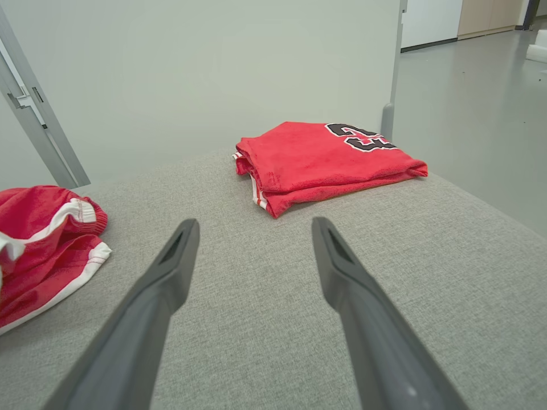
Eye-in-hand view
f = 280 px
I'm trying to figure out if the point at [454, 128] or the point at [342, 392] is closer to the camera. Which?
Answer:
Closer: the point at [342, 392]
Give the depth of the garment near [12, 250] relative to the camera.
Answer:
Its depth is about 0.176 m.
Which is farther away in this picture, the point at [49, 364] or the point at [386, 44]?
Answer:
the point at [386, 44]
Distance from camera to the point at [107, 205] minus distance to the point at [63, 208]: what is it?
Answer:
Just about 0.109 m.
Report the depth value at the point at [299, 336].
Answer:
About 0.197 m from the camera.
